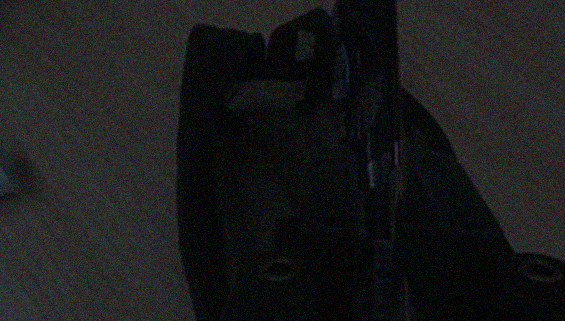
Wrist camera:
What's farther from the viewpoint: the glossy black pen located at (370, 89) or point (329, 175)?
The glossy black pen located at (370, 89)
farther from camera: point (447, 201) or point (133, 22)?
Point (133, 22)
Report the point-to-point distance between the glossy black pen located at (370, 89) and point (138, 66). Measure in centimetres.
19.4cm
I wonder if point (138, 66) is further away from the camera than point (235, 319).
Yes
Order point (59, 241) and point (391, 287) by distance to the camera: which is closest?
Point (391, 287)
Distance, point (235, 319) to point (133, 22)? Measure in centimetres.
27.1cm
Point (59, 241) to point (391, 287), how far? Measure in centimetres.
17.1cm
